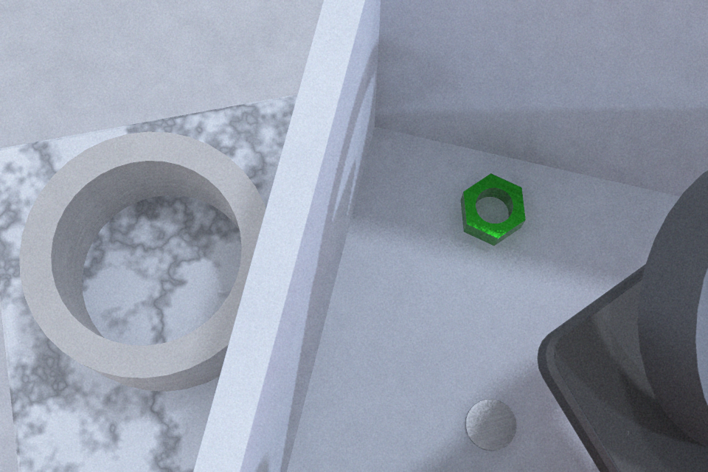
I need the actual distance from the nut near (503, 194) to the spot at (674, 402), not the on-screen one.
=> 0.178 meters
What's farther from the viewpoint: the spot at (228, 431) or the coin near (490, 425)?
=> the coin near (490, 425)
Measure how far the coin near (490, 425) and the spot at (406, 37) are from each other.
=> 0.168 meters
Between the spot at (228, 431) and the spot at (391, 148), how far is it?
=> 0.223 meters
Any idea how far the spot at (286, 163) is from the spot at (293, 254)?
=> 0.027 meters
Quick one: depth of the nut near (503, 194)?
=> 0.454 meters
